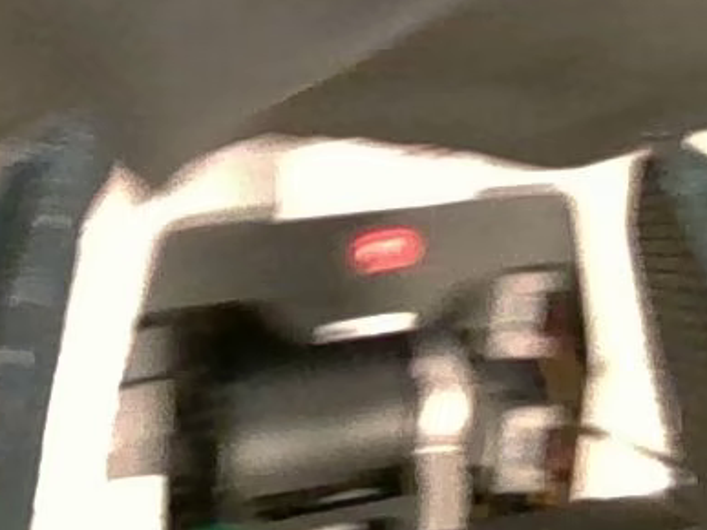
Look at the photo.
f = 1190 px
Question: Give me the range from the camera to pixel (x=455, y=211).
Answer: 65.0 centimetres

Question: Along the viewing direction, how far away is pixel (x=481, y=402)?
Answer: 74.4 centimetres

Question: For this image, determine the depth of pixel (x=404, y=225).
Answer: 64.2 centimetres

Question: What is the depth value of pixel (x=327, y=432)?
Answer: 69.2 centimetres

